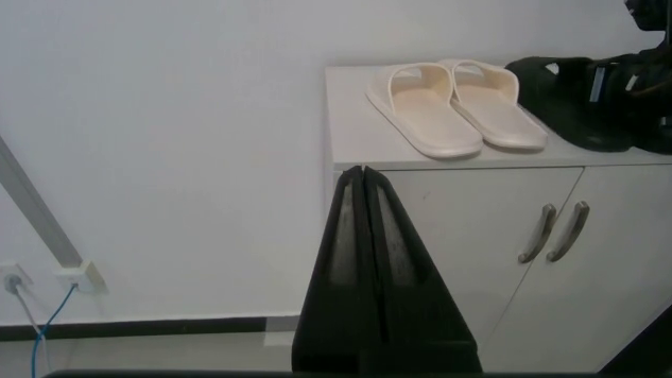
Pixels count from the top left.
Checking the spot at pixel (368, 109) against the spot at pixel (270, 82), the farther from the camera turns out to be the spot at pixel (270, 82).
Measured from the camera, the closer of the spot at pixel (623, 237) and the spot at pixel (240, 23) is the spot at pixel (623, 237).
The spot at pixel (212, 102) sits 489 mm from the camera.
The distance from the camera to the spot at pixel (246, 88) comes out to 482 mm.
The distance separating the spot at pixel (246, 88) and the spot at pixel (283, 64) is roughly 63 mm.
